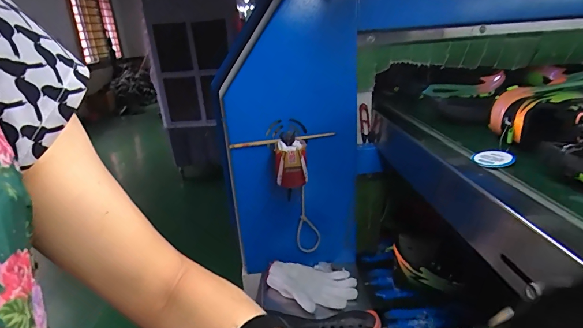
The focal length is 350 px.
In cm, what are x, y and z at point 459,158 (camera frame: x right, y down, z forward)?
(24.1, -0.8, 50.4)

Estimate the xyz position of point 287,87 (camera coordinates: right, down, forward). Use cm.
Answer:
(-0.9, -18.0, 82.6)

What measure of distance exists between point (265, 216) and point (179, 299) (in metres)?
0.506

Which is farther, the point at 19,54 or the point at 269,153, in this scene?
the point at 269,153

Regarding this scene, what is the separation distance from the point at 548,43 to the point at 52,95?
90.2 cm

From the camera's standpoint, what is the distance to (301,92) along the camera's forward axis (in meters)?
0.807

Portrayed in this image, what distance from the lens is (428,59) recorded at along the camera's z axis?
0.757 metres

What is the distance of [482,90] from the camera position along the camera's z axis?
844 mm

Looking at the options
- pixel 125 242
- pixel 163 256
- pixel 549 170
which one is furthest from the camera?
pixel 549 170

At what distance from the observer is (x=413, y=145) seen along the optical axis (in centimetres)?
55.4

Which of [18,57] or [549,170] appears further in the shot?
[549,170]

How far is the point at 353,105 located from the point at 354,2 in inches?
8.12

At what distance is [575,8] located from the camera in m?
0.893

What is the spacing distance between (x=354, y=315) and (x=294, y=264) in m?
0.202

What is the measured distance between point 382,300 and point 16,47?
31.49 inches

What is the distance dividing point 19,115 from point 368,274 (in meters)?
0.820

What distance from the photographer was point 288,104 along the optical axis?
0.854 m

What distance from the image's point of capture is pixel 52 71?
216 millimetres

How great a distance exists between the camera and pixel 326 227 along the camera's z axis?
91.1cm

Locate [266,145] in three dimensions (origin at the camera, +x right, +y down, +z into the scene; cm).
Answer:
(-5.4, -3.9, 75.7)

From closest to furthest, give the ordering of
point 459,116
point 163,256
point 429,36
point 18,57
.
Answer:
point 18,57 < point 163,256 < point 459,116 < point 429,36

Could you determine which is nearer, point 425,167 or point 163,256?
point 163,256

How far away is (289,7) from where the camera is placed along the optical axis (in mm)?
690
